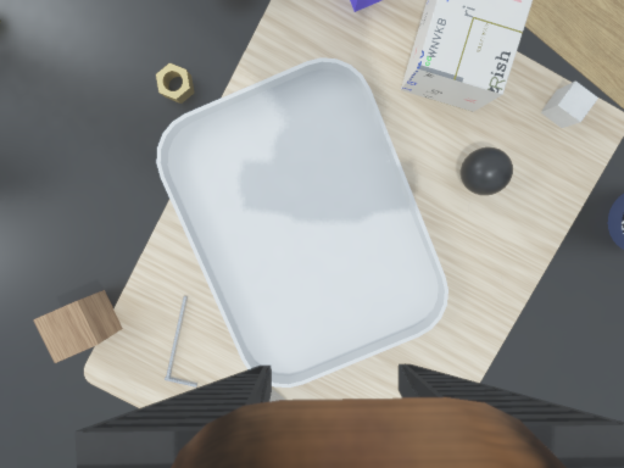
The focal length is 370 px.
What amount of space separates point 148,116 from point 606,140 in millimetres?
403

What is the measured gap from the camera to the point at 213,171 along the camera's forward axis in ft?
1.05

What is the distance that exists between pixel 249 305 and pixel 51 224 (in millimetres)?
190

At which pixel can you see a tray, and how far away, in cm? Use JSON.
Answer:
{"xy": [304, 222], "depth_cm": 32.3}

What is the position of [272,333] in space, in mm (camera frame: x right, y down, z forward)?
(-36, 89, 330)

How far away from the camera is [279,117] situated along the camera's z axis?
1.040 ft

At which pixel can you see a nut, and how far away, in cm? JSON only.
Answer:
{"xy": [168, 76], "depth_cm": 31.1}

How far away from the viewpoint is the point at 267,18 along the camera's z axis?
1.031 feet

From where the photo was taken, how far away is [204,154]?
12.54 inches

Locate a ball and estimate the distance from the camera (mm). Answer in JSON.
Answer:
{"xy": [486, 171], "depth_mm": 286}

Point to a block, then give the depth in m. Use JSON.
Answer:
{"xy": [569, 105], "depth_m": 0.297}

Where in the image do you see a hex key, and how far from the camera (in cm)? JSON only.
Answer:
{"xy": [174, 349], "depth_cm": 32.9}

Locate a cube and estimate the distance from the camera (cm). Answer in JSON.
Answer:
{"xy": [78, 326], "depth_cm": 29.2}

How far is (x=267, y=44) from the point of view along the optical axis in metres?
0.32

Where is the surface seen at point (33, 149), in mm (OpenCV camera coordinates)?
(-244, -74, 322)

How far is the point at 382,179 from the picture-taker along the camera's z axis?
32.1 cm

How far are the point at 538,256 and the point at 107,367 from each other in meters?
0.40

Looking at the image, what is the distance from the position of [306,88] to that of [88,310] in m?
0.26

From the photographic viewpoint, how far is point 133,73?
1.043ft

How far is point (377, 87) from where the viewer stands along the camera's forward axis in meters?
0.32
